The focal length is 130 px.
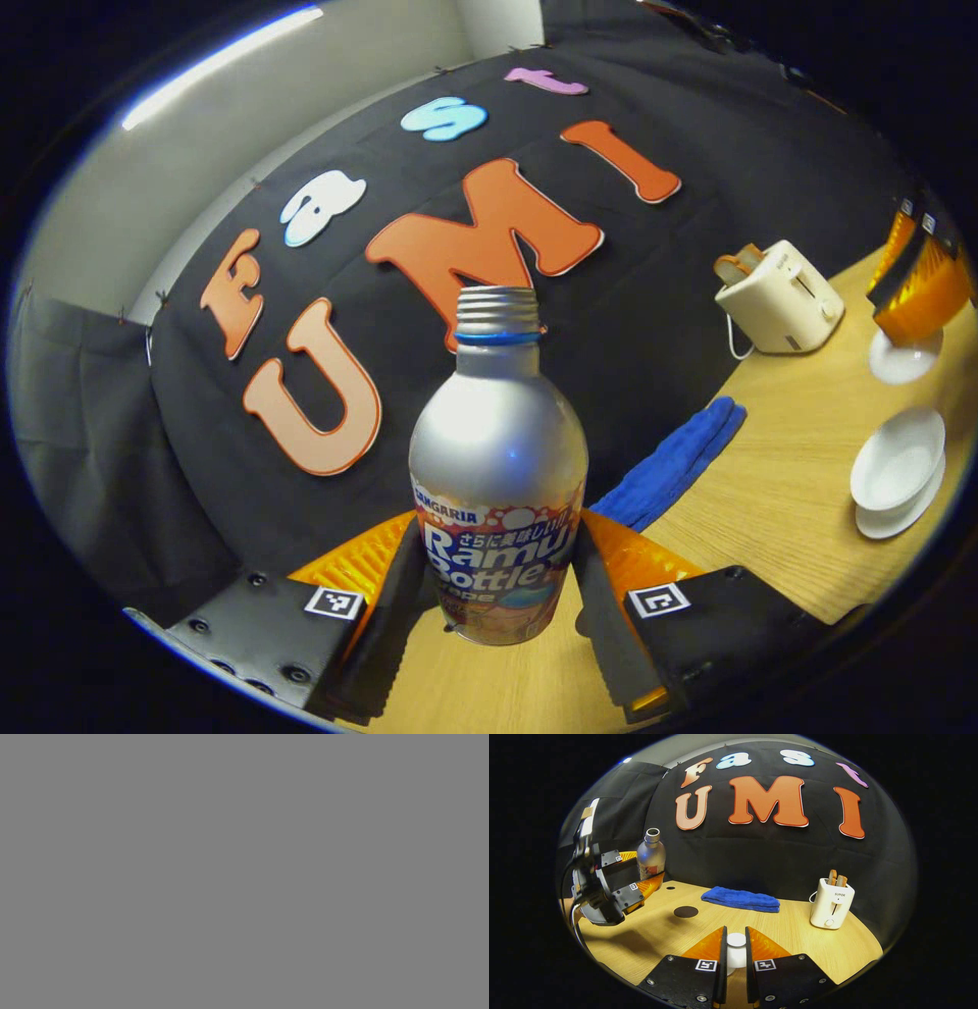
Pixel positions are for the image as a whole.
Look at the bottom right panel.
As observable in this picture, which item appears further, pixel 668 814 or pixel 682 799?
pixel 668 814

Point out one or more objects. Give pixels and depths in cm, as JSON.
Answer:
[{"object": "white lid", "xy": [736, 941], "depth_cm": 11.1}, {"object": "wooden table", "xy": [794, 932], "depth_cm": 31.5}, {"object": "dark round coaster", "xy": [685, 911], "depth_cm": 42.9}, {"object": "white toaster", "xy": [831, 904], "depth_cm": 27.2}, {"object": "folded blue cloth", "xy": [741, 899], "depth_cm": 54.2}]

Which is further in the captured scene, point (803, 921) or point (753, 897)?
point (753, 897)

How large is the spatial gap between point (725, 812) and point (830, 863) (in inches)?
22.25

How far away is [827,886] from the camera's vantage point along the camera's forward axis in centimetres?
30.6

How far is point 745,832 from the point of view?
20.92 inches

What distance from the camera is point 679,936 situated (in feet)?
0.93

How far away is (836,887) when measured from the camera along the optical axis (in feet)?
0.90

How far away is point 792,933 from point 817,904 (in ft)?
0.45

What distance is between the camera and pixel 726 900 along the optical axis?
20.75 inches

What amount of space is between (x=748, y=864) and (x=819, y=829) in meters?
0.38

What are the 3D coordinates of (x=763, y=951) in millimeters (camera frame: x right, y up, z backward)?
(27, -79, -89)

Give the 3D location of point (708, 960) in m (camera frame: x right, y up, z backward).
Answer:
(-0.021, -0.080, -0.076)

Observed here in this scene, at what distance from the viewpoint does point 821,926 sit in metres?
0.30

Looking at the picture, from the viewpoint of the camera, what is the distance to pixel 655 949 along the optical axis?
0.668ft

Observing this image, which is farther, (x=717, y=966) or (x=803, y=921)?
(x=803, y=921)

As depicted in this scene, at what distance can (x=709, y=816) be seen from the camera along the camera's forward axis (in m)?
0.57

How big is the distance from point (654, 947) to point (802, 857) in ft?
2.10
